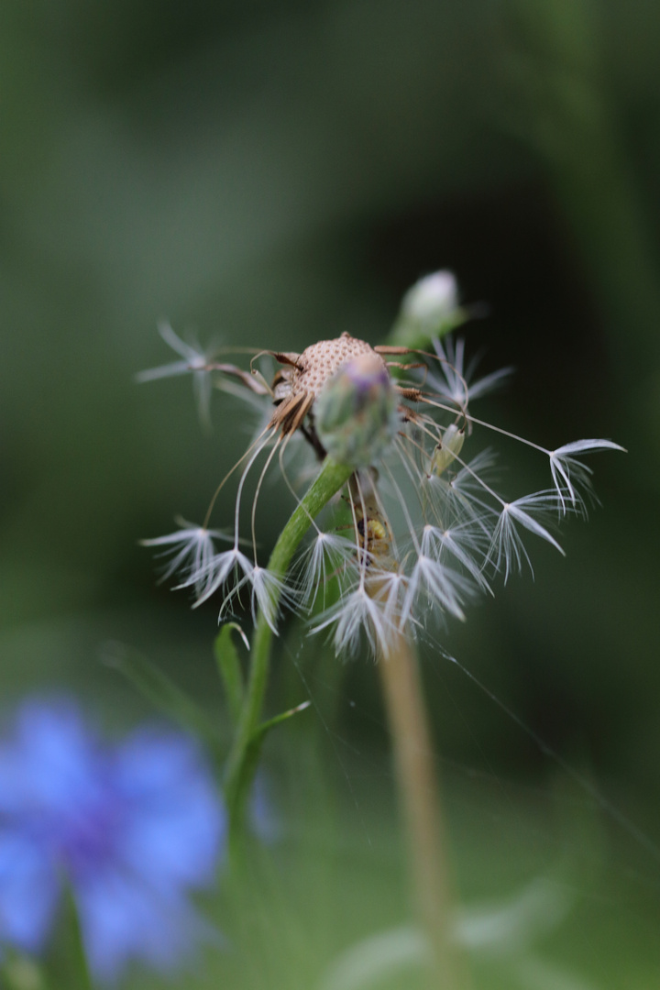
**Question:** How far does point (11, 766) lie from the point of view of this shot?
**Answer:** 200 mm from the camera.

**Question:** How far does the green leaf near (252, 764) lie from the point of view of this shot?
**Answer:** 135 mm from the camera.

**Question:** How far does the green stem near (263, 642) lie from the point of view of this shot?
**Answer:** 130 mm from the camera.

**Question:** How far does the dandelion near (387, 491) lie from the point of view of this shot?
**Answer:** 151 mm from the camera.

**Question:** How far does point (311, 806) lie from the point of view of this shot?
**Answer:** 155 mm from the camera.

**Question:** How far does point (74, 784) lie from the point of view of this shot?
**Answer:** 199 mm from the camera.

